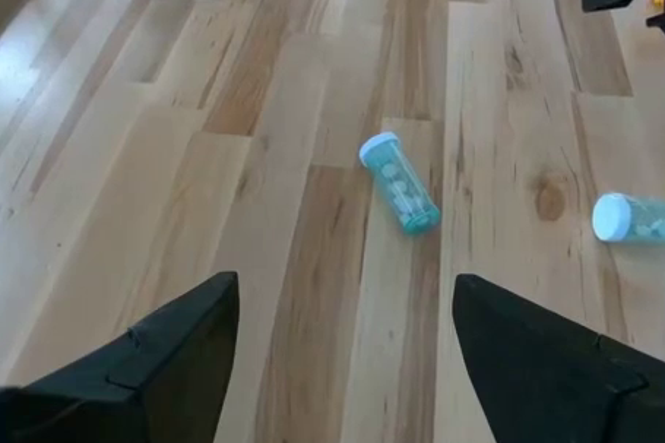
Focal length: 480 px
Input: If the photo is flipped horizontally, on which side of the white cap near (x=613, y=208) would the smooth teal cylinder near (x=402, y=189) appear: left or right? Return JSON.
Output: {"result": "right"}
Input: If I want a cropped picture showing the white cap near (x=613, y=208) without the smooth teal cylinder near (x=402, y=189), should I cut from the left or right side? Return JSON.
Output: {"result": "left"}
